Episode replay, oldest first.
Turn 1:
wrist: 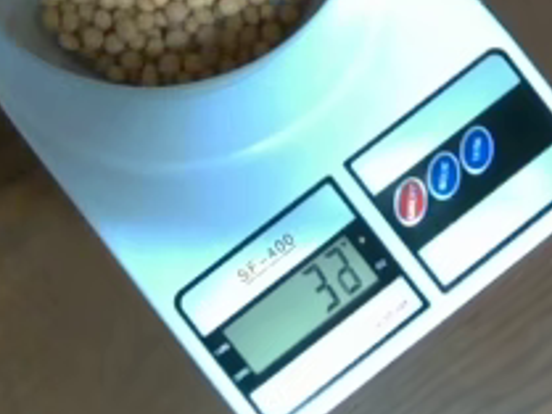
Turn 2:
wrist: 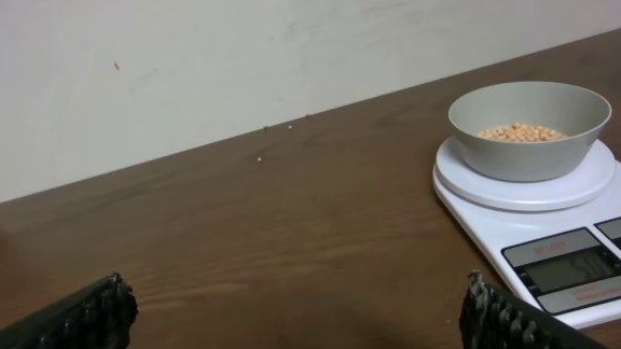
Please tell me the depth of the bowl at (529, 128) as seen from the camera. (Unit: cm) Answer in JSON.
{"estimate_cm": 34.8}
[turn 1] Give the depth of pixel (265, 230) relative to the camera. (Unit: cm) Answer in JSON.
{"estimate_cm": 28.5}
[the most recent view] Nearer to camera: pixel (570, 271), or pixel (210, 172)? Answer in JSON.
{"estimate": "pixel (570, 271)"}
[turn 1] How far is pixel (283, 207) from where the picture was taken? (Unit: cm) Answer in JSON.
{"estimate_cm": 28.6}
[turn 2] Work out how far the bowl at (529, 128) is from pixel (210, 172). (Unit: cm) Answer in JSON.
{"estimate_cm": 40.5}
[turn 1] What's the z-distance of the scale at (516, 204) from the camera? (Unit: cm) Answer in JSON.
{"estimate_cm": 29.3}
